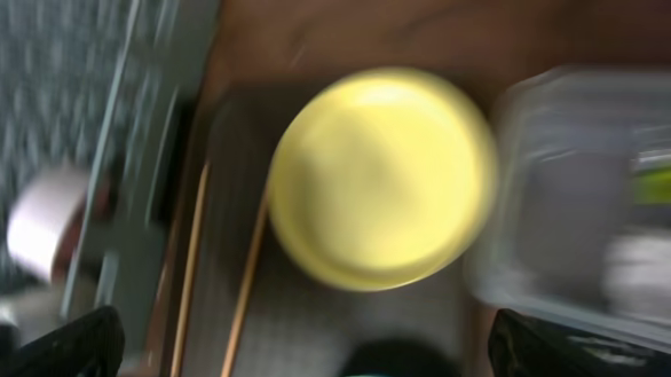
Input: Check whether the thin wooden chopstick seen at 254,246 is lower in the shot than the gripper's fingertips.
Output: No
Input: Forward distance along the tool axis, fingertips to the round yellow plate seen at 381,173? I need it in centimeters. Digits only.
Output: 24.5
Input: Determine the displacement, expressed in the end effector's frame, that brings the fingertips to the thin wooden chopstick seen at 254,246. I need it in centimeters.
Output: left by 4.9, down by 12.5, forward by 25.4
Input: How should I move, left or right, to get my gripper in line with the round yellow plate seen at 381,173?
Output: right
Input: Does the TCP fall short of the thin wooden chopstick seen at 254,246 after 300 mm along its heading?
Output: No
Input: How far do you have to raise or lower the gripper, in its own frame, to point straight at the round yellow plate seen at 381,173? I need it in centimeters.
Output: down by 4.3
